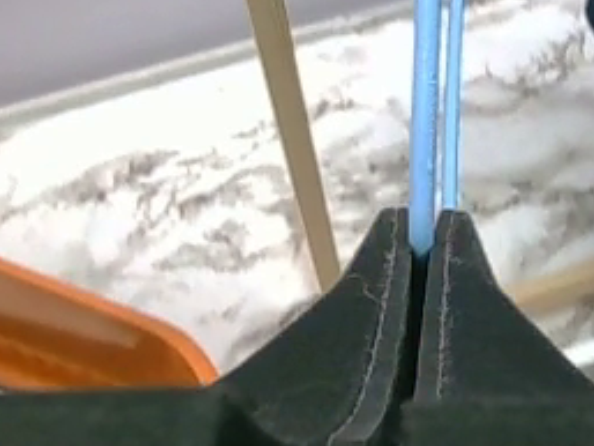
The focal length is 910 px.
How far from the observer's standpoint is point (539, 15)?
767mm

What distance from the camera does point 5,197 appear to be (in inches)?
29.10

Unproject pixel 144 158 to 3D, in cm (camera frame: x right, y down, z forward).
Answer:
(-11.6, -5.2, 74.2)

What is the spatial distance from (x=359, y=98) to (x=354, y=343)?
66.5cm

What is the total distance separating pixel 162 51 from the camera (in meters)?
0.787

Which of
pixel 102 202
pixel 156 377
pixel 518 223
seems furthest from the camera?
pixel 102 202

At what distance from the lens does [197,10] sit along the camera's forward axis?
760 millimetres

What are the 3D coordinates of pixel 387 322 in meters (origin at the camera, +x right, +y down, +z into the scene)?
(0.010, 0.010, 0.098)

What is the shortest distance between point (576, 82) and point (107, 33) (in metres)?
0.386

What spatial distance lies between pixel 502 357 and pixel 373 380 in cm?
1.3

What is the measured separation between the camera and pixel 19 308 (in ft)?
1.780

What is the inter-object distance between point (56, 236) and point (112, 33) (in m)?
0.169

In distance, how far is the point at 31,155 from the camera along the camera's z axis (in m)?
0.758

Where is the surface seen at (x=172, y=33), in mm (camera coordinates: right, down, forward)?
(-102, -159, 772)

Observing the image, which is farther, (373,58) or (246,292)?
(373,58)

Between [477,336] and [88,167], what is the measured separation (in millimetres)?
679

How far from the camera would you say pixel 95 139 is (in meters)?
0.758

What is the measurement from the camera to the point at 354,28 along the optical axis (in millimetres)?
785

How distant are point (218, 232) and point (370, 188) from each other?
0.386 ft

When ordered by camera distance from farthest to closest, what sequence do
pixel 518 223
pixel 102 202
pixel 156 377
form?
pixel 102 202 > pixel 518 223 > pixel 156 377

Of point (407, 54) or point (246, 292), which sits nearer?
point (246, 292)

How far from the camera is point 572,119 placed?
0.708 metres
